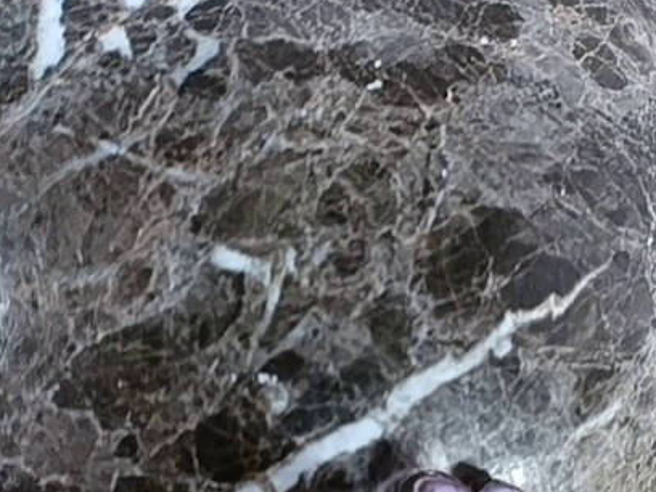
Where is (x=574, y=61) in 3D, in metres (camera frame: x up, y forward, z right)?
(0.048, 0.127, 0.063)

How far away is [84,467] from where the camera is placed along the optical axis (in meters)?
0.087

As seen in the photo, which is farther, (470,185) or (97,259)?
(470,185)

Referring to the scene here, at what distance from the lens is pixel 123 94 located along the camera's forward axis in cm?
9.6

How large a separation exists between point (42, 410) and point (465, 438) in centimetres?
8.3

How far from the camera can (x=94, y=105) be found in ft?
0.310

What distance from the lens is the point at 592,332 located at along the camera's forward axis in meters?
0.120

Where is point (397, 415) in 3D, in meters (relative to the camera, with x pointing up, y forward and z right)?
(-0.033, 0.105, 0.014)

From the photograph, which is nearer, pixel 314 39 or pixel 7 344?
pixel 7 344

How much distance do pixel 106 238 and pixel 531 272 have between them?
88mm

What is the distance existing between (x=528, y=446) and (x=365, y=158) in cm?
7.2

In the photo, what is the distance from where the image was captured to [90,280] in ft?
0.301

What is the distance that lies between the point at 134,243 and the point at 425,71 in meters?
0.069

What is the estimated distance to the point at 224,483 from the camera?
9.4 cm

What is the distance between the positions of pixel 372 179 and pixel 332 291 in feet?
0.077

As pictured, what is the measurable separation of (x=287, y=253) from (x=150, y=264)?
0.025m

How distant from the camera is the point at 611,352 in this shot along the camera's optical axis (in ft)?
0.398

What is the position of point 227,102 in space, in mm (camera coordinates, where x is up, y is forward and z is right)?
(27, 102, -19)

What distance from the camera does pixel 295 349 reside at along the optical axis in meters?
0.100

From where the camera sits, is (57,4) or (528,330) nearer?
(57,4)

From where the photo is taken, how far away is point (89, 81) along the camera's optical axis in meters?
0.095
